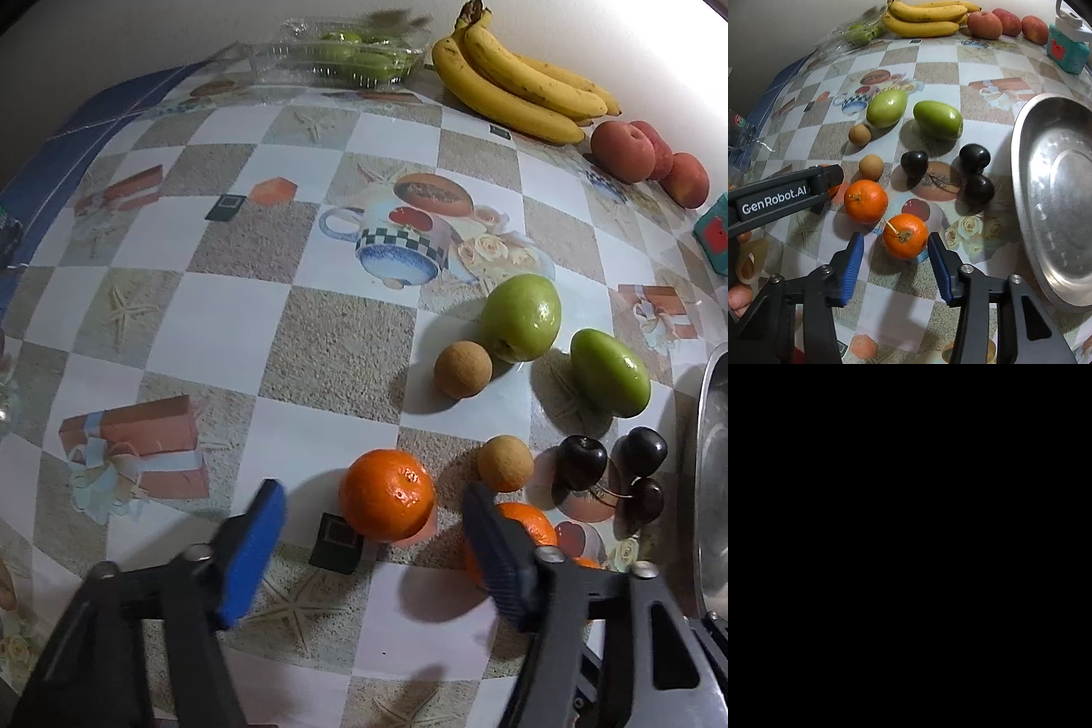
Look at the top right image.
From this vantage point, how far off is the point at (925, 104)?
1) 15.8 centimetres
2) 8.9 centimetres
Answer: 1)
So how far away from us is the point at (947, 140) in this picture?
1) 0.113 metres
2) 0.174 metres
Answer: 2)
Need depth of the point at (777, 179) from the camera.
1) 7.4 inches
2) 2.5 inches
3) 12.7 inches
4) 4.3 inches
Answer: 2)
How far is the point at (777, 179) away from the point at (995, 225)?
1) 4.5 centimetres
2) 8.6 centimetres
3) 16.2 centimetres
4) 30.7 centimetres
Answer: 3)
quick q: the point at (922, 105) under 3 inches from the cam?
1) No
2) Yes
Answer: 1)
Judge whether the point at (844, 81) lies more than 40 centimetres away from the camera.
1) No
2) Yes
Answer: 1)
